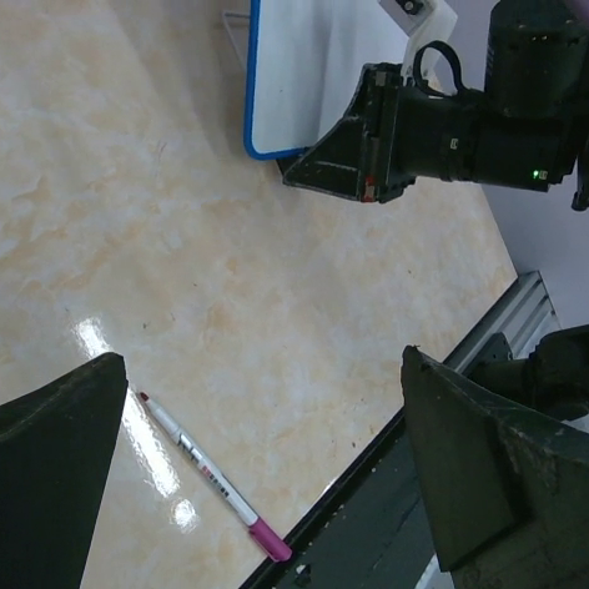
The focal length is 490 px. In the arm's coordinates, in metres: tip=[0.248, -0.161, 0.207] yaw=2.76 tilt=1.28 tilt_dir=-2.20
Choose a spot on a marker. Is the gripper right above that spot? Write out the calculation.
Marker: pixel (260, 530)
Going straight down, the gripper lands at: (66, 412)
Error right in the picture ~ 0.149 m
Error up in the picture ~ -0.077 m
Picture right, in the arm's axes = (cos(yaw), sin(yaw)) = (cos(2.76), sin(2.76)) = (-0.928, 0.372)
Picture up, in the arm's axes = (-sin(yaw), cos(yaw)) = (-0.372, -0.928)
Move = error right * picture right + error up * picture up = 0.149 * (-0.928, 0.372) + (-0.077) * (-0.372, -0.928) = (-0.110, 0.127) m
Target = tip + move = (0.248, -0.161) + (-0.110, 0.127) = (0.138, -0.034) m
Distance to move = sqrt((-0.110)**2 + 0.127**2) = 0.168 m
Lined up (within 0.02 m)? 0.168 >= 0.02, so no
